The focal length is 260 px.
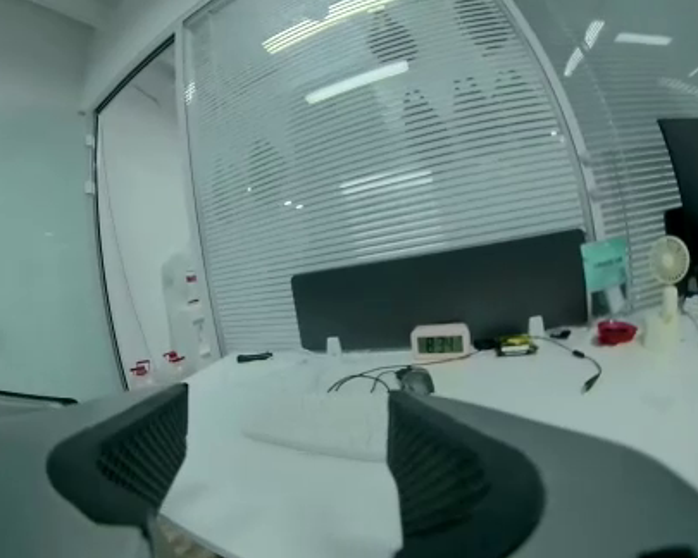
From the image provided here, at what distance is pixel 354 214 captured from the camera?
29.98 inches

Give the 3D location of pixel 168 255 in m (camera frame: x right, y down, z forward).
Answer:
(-1.457, -0.177, 1.775)

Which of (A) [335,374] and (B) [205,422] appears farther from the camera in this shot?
(A) [335,374]

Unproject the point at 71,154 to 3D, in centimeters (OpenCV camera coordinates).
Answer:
(-165.6, -77.1, 91.3)

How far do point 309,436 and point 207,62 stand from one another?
1395 mm

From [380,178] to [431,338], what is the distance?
1.493 ft

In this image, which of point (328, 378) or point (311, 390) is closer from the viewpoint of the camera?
point (311, 390)

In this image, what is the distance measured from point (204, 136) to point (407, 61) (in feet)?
2.64

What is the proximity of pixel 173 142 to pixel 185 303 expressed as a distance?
150.1 cm

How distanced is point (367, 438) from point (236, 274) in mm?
708

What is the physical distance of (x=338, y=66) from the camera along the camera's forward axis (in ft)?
2.36

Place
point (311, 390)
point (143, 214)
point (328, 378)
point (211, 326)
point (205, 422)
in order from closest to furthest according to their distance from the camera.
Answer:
1. point (205, 422)
2. point (311, 390)
3. point (328, 378)
4. point (211, 326)
5. point (143, 214)

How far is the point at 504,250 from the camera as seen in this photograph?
0.63m

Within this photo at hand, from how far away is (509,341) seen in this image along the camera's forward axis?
0.60 meters

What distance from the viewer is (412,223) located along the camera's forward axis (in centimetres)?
72.9

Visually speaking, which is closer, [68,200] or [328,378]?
[328,378]

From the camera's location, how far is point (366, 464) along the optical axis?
0.33 metres

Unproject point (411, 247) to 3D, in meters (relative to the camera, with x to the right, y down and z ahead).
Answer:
(0.174, -0.087, 0.736)

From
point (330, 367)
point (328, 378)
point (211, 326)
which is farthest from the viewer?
point (211, 326)

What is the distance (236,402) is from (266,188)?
0.66m

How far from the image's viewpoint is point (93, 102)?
965 mm

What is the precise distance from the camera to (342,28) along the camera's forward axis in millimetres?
697

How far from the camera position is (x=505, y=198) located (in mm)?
667
